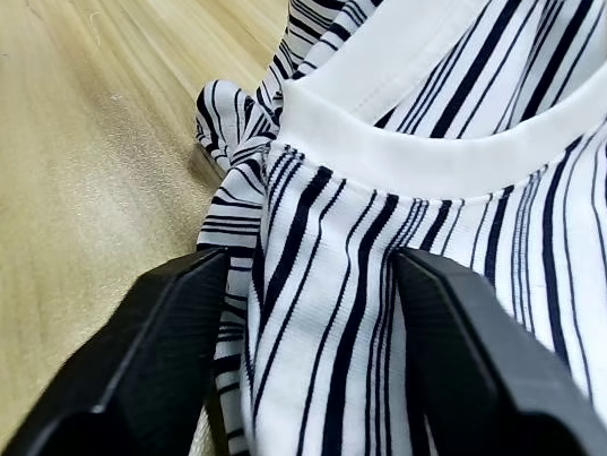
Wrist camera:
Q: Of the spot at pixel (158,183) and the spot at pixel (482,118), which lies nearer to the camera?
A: the spot at pixel (482,118)
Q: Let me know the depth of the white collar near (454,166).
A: 10.4 centimetres
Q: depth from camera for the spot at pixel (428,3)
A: 10.3 centimetres
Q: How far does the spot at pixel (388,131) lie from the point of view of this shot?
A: 10.1 centimetres
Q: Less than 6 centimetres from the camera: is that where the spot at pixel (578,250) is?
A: no
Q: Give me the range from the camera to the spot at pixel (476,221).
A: 10.6 centimetres
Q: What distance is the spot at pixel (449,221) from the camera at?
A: 10.5 centimetres
